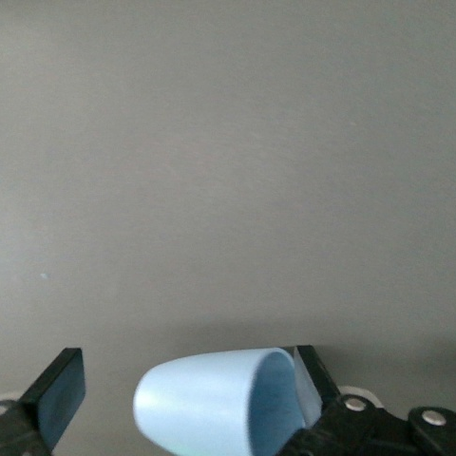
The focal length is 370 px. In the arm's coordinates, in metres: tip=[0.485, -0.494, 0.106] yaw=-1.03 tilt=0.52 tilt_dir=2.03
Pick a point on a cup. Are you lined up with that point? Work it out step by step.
Cup: pixel (224, 403)
Spot straight below the gripper: (280, 310)
Error right in the image ≈ -0.012 m
Error up in the image ≈ -0.041 m
Image right, in the arm's axes = (cos(yaw), sin(yaw)) = (cos(-1.03), sin(-1.03)) = (0.515, -0.857)
Image up, in the arm's axes = (-sin(yaw), cos(yaw)) = (0.857, 0.515)
Move = error right × image right + error up × image up = -0.012 × (0.515, -0.857) + (-0.041) × (0.857, 0.515) = (-0.041, -0.011) m
Goal = tip + move = (0.485, -0.494) + (-0.041, -0.011) = (0.444, -0.505) m
Length of the move = √((-0.041)² + (-0.011)²) = 0.042 m
Lined up (within 0.02 m)? 0.042 ≥ 0.02, so no
